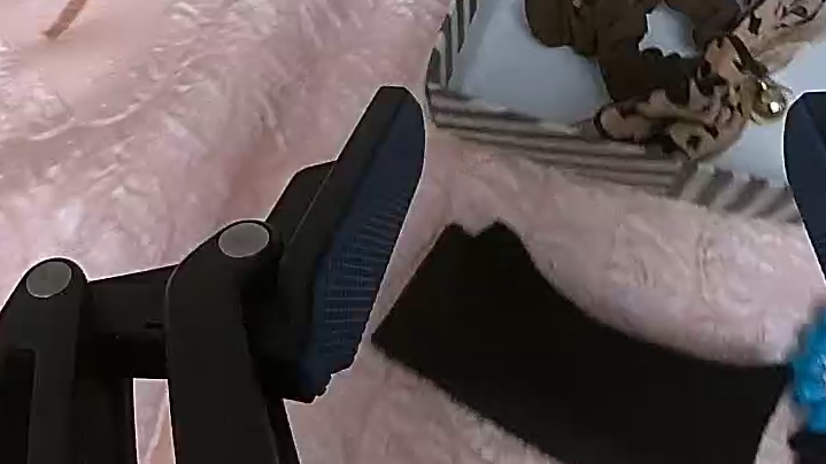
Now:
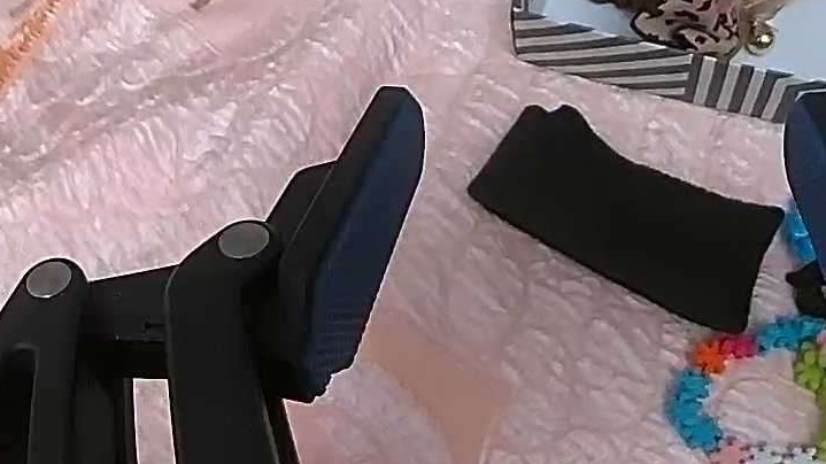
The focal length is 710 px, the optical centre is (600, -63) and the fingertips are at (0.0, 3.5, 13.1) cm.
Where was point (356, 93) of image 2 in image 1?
[226, 194]
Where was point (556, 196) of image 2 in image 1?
[490, 347]
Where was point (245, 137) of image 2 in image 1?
[90, 255]
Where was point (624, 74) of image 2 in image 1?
[583, 166]
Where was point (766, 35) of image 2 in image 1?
[777, 100]
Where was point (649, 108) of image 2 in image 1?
[617, 207]
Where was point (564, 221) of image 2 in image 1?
[502, 379]
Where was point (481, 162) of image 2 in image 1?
[390, 301]
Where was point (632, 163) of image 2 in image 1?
[587, 316]
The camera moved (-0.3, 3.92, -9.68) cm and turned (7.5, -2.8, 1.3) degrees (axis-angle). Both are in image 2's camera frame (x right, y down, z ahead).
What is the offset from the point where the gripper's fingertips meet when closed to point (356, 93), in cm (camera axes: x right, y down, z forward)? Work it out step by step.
Match in image 1: (226, 194)
Lens distortion: too large to triangulate
Estimated depth ~ 27.6 cm
Right of the camera ~ -10.1 cm
Down from the camera ~ 6.5 cm
Offset = (right, down, depth) - fingertips = (-10.1, 6.5, 27.6) - (0.0, 3.5, 13.1) = (-10.1, 3.0, 14.5) cm
Between the fingers? no
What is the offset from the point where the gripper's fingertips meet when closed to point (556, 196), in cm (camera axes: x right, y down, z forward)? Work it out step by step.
Match in image 1: (490, 347)
Lens distortion: too large to triangulate
Estimated depth ~ 23.8 cm
Right of the camera ~ -1.6 cm
Down from the camera ~ 9.1 cm
Offset = (right, down, depth) - fingertips = (-1.6, 9.1, 23.8) - (0.0, 3.5, 13.1) = (-1.6, 5.6, 10.7) cm
Between the fingers? no
